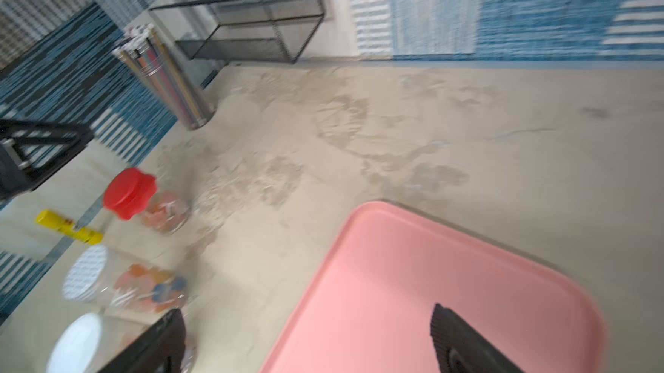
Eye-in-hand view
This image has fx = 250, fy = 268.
Query: Report the distance the whitish lid near (79, 290) lies ahead of the fingertips along the gripper's heading.
Result: 11.9 cm
Query: Relative to my gripper, is the whitish lid near (79, 290) on the left or the right?
Result: left
Query: Please report the left/right offset of the jar near (131, 197) from the gripper.
Result: 25.2 cm left
